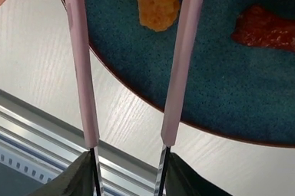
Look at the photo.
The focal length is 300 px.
The round teal plate near (229,90) lies at roughly 18 cm from the camera.
Compared with the jaws, the round teal plate near (229,90) is off to the right.
